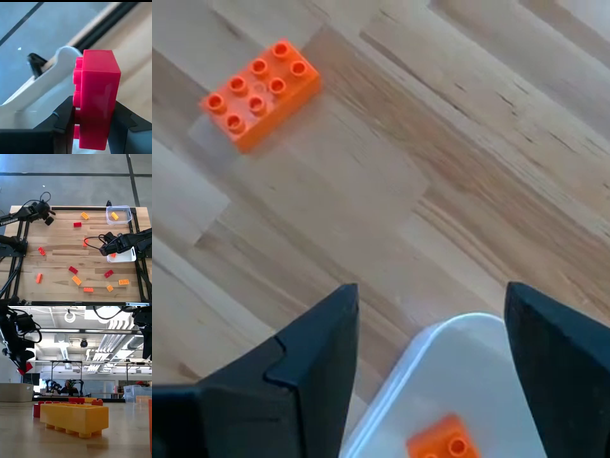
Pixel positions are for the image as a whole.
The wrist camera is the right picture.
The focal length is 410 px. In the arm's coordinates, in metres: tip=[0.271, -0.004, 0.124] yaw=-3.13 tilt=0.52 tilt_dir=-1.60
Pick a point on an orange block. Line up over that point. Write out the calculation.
Orange block: pixel (442, 438)
Going straight down, the gripper lands at: (410, 298)
Gap right in the image ~ 0.016 m
Gap up in the image ~ -0.072 m
Image right, in the arm's axes = (cos(yaw), sin(yaw)) = (cos(-3.13), sin(-3.13)) = (-1.000, -0.012)
Image up, in the arm's axes = (-sin(yaw), cos(yaw)) = (0.012, -1.000)
Move = gap right * image right + gap up * image up = 0.016 * (-1.000, -0.012) + (-0.072) * (0.012, -1.000) = (-0.017, 0.072) m
New position = tip + move = (0.271, -0.004) + (-0.017, 0.072) = (0.254, 0.068) m
Distance to move = sqrt((-0.017)**2 + 0.072**2) = 0.074 m
Lined up already (within 0.02 m)? 0.074 >= 0.02, so no
